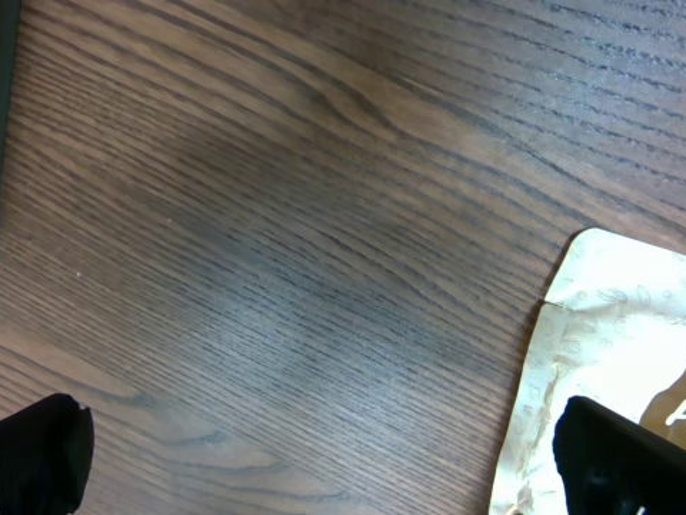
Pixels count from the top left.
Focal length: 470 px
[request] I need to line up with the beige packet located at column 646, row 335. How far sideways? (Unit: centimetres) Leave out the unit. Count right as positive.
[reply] +10.9
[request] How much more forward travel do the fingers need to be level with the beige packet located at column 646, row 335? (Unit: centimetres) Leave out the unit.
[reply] 5.0
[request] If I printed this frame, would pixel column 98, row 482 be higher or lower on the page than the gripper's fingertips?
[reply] lower
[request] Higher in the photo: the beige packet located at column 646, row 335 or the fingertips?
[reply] the beige packet located at column 646, row 335
